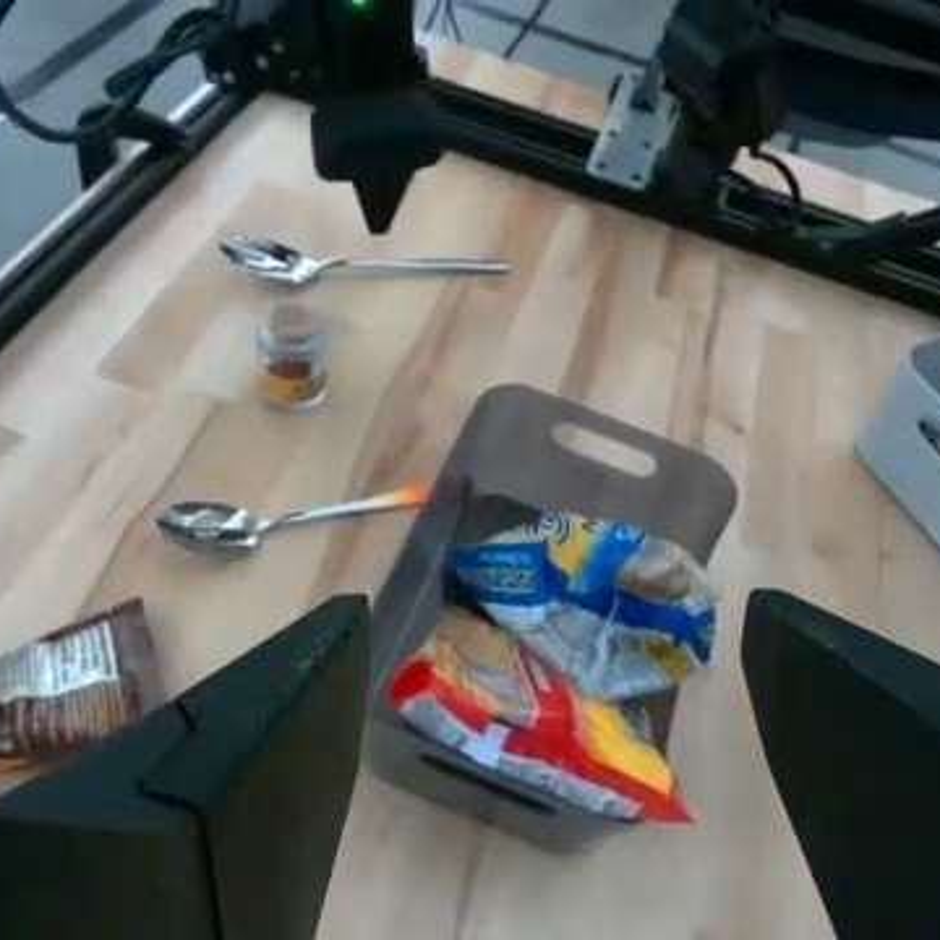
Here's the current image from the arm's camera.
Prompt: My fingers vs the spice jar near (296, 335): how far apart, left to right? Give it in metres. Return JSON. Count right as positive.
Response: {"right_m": -0.116}

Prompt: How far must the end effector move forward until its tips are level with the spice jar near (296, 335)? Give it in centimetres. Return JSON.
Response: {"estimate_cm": 36.8}

